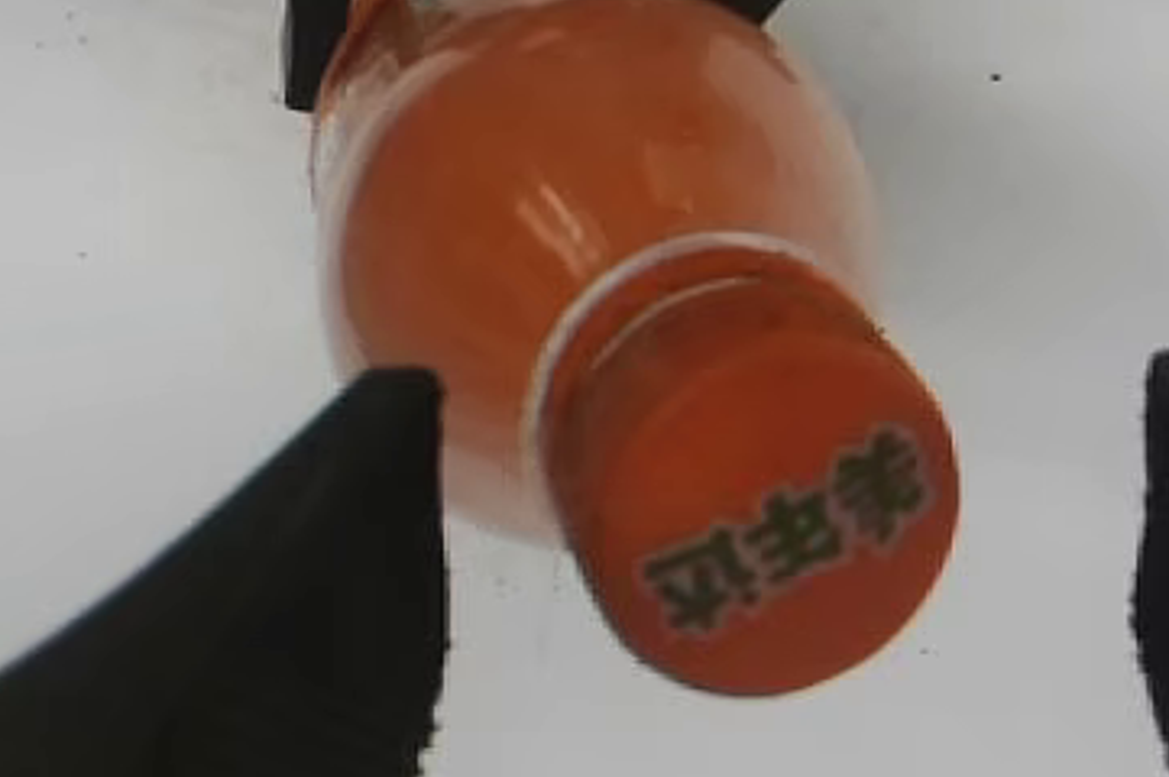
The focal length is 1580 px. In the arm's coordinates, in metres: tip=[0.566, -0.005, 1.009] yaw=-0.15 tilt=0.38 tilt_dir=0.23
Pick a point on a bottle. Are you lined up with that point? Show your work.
Bottle: pixel (594, 205)
Going straight down, the gripper lands at: (804, 487)
Gap right in the image: about -0.006 m
Gap up in the image: about 0.011 m
Image right, in the arm's axes = (cos(yaw), sin(yaw)) = (cos(-0.15), sin(-0.15)) = (0.989, -0.149)
Image up, in the arm's axes = (-sin(yaw), cos(yaw)) = (0.149, 0.989)
Move = gap right * image right + gap up * image up = -0.006 * (0.989, -0.149) + 0.011 * (0.149, 0.989) = (-0.004, 0.012) m
Target = tip + move = (0.566, -0.005) + (-0.004, 0.012) = (0.562, 0.007) m
Length of the move = sqrt((-0.004)^2 + 0.012^2) = 0.013 m
Lined up (within 0.02 m)? 0.013 < 0.02, so yes
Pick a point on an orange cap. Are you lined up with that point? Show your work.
Orange cap: pixel (752, 458)
Going straight down, the gripper lands at: (804, 487)
Gap right in the image: about -0.005 m
Gap up in the image: about 0.005 m
Image right, in the arm's axes = (cos(yaw), sin(yaw)) = (cos(-0.15), sin(-0.15)) = (0.989, -0.149)
Image up, in the arm's axes = (-sin(yaw), cos(yaw)) = (0.149, 0.989)
Move = gap right * image right + gap up * image up = -0.005 * (0.989, -0.149) + 0.005 * (0.149, 0.989) = (-0.004, 0.006) m
Target = tip + move = (0.566, -0.005) + (-0.004, 0.006) = (0.562, 0.001) m
Length of the move = sqrt((-0.004)^2 + 0.006^2) = 0.007 m
Lined up (within 0.02 m)? 0.007 < 0.02, so yes
